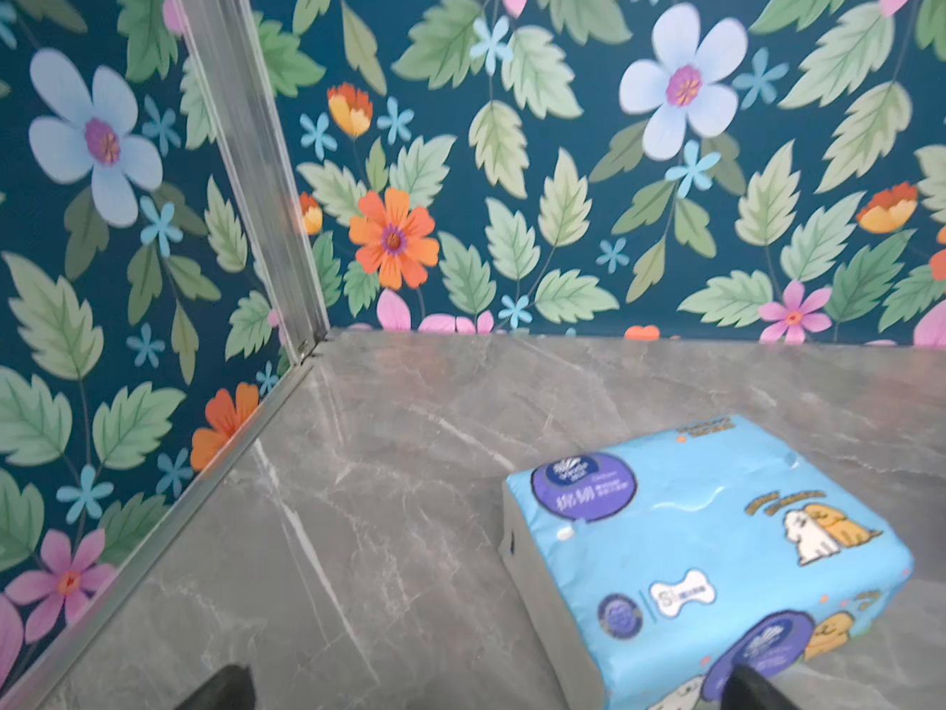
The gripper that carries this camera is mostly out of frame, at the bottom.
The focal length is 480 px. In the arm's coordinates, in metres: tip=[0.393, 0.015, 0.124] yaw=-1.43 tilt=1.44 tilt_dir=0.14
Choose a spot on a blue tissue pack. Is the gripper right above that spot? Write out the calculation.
Blue tissue pack: pixel (693, 559)
Where the gripper would land: below the picture
Gap right in the picture ≈ 0.075 m
Gap up in the picture ≈ 0.071 m
Picture right, in the arm's axes = (cos(yaw), sin(yaw)) = (cos(-1.43), sin(-1.43)) = (0.140, -0.990)
Picture up, in the arm's axes = (-sin(yaw), cos(yaw)) = (0.990, 0.140)
Move = gap right · picture right + gap up · picture up = 0.075 · (0.140, -0.990) + 0.071 · (0.990, 0.140) = (0.081, -0.064) m
Target = tip + move = (0.393, 0.015) + (0.081, -0.064) = (0.474, -0.049) m
Length of the move = √(0.081² + (-0.064)²) = 0.103 m
Lined up (within 0.02 m)? 0.103 ≥ 0.02, so no
